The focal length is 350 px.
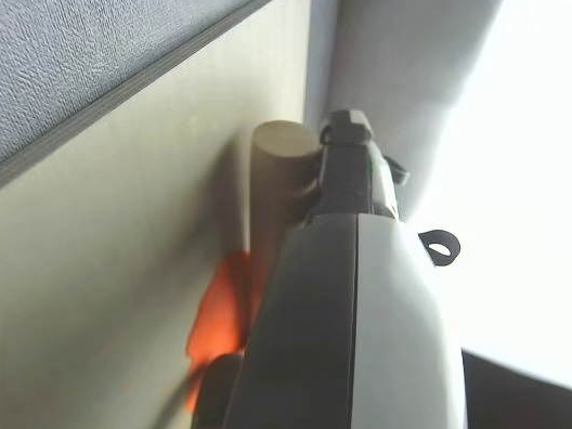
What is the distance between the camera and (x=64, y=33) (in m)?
0.071

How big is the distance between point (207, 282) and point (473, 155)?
263 millimetres

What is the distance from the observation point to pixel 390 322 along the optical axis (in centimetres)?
6.0

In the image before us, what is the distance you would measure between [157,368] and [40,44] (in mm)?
108

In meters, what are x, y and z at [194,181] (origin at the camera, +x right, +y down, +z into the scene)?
(-0.031, -0.011, 0.120)

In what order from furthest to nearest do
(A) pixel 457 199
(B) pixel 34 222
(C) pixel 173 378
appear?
(A) pixel 457 199
(C) pixel 173 378
(B) pixel 34 222

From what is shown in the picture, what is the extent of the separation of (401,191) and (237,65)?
10.00 inches

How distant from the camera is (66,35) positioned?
0.071 meters

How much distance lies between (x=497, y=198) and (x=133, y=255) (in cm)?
33.1

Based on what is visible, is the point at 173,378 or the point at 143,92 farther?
the point at 173,378

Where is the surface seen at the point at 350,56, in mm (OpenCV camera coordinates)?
(50, -121, 279)

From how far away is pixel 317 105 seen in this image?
0.276 meters

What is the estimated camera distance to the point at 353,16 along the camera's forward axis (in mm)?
261

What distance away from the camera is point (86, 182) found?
0.077 m

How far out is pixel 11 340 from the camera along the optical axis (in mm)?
67

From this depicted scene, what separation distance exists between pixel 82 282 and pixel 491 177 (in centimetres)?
33.1

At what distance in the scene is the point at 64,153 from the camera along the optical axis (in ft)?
0.229

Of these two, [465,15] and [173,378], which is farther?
[465,15]

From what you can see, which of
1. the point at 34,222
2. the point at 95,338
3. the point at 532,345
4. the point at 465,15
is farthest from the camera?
the point at 532,345

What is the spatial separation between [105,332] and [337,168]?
0.257ft

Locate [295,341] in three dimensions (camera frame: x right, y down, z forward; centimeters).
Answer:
(0.2, 2.2, 5.9)

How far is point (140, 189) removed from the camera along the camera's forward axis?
0.094 m

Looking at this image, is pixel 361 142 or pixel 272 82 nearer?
pixel 361 142
